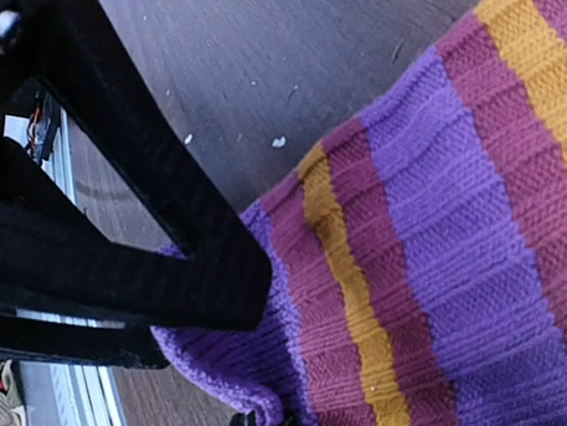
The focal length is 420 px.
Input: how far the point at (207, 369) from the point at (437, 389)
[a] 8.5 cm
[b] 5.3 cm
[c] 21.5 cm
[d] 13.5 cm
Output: [b] 5.3 cm
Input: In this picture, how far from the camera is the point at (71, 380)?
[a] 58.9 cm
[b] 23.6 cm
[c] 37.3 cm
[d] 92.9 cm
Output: [b] 23.6 cm
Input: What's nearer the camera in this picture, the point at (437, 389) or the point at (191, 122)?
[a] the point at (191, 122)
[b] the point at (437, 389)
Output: [b] the point at (437, 389)
